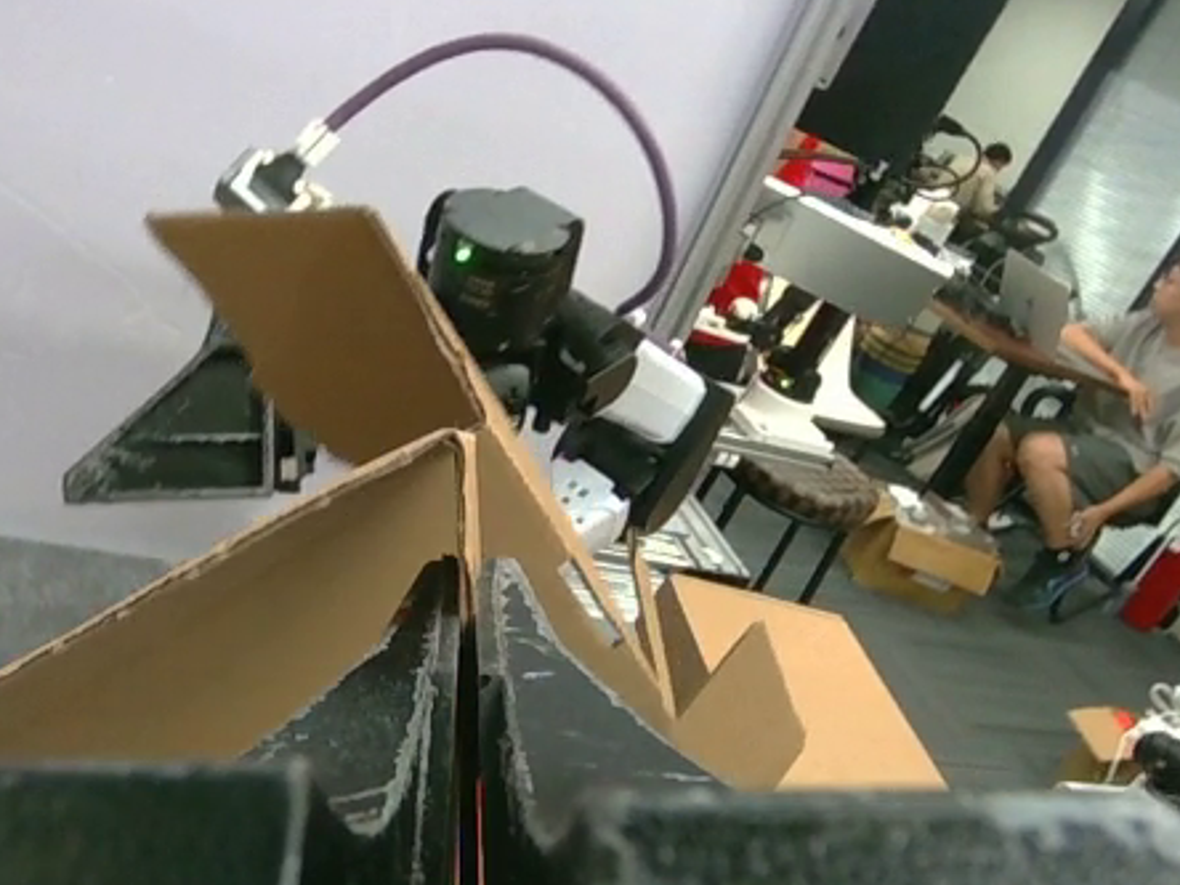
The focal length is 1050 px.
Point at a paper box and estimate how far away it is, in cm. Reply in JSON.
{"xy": [928, 556], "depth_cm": 303.3}
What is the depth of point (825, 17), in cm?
80.0
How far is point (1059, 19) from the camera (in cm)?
437.6
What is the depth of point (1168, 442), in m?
2.94
